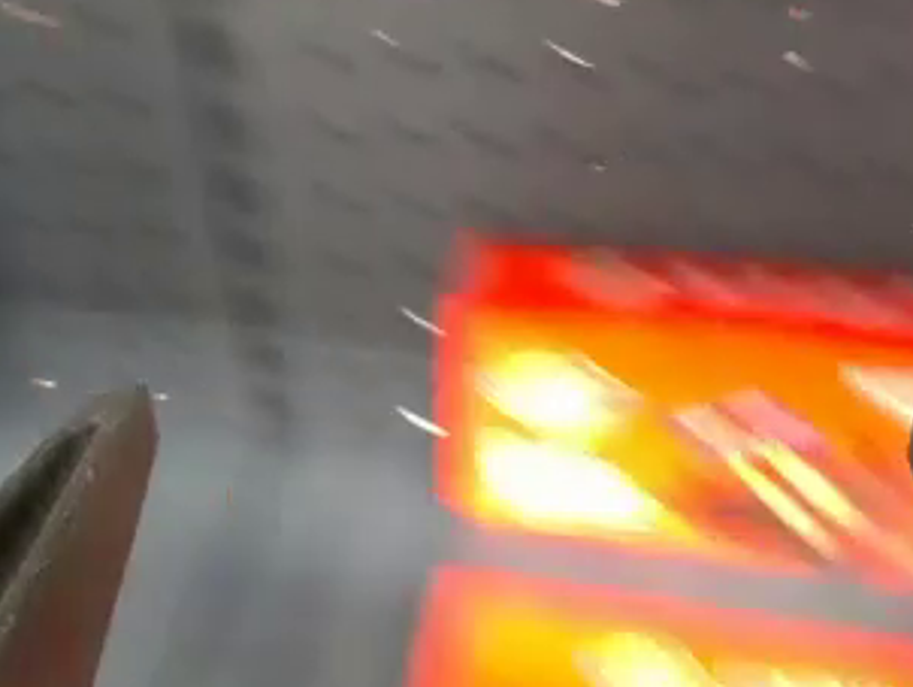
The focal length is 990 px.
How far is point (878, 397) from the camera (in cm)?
37.5
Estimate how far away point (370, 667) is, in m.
0.354
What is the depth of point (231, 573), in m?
0.382
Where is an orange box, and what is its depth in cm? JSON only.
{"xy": [678, 404], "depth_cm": 38.4}
